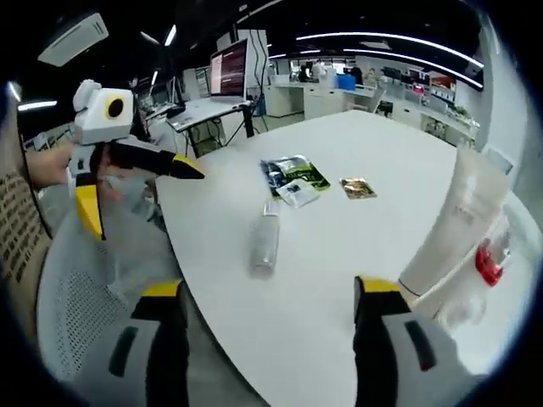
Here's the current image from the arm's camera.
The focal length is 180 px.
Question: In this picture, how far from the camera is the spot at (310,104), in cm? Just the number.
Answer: 259.9

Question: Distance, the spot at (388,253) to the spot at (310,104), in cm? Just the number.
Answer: 297.3

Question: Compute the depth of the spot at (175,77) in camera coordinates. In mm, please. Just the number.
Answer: 986

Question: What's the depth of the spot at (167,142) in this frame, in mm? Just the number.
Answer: 1482

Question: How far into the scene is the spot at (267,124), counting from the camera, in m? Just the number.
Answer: 3.150

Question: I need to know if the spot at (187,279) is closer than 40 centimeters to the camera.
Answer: Yes

